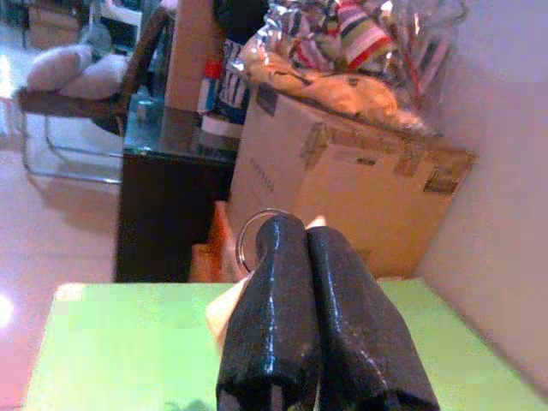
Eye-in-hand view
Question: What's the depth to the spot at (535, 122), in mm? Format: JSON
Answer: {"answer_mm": 534}

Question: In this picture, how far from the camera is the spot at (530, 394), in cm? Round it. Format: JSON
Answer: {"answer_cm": 50}

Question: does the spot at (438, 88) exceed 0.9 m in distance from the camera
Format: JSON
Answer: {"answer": false}

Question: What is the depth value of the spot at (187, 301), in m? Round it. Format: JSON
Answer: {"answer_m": 0.46}

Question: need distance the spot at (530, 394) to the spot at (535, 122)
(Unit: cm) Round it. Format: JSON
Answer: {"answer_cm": 40}

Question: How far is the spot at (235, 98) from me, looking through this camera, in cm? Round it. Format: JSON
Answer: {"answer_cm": 105}

